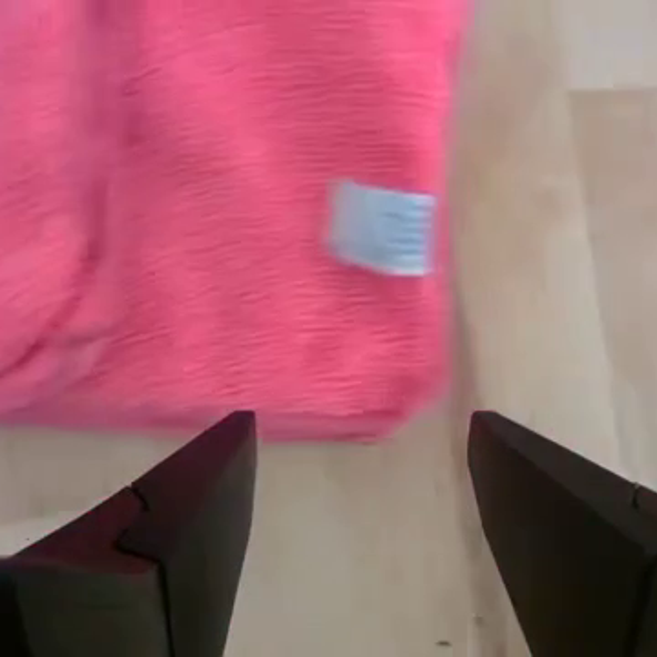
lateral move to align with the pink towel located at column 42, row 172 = Left by 7.5 cm
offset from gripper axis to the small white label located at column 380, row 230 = Right by 0.6 cm and up by 2.7 cm
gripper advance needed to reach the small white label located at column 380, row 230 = 5.4 cm
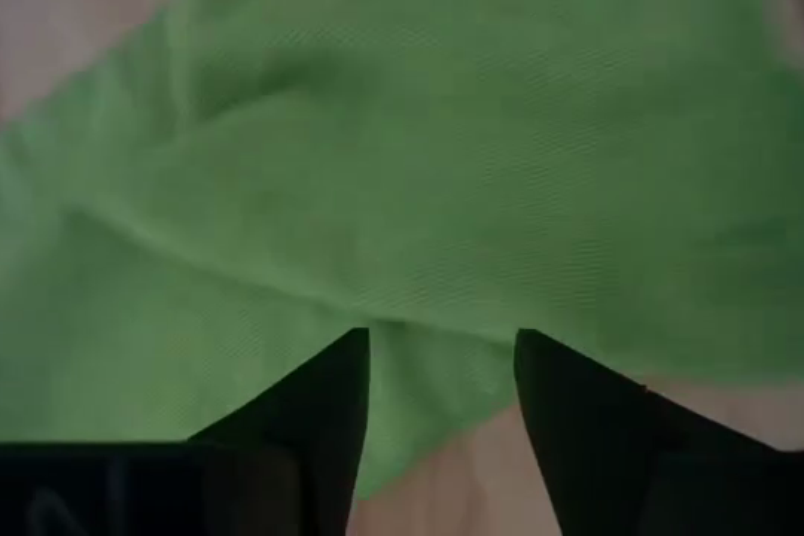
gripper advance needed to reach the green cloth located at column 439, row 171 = 8.9 cm
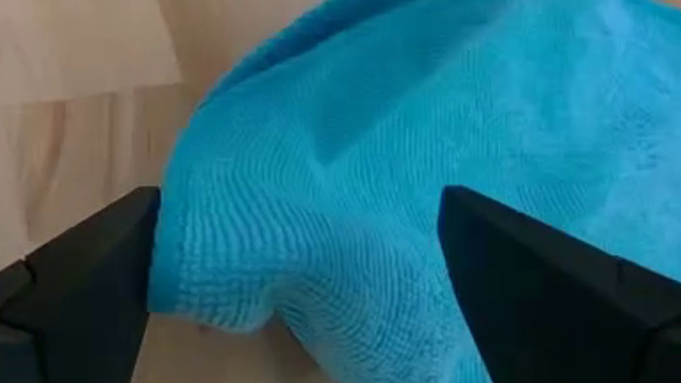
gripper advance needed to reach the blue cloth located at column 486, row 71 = 8.9 cm
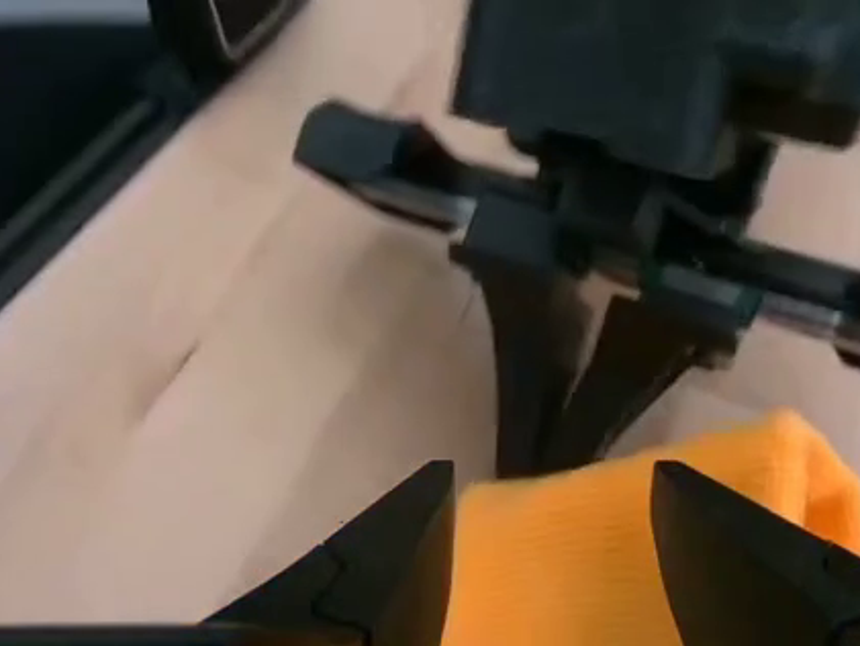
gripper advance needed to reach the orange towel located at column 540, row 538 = 3.2 cm
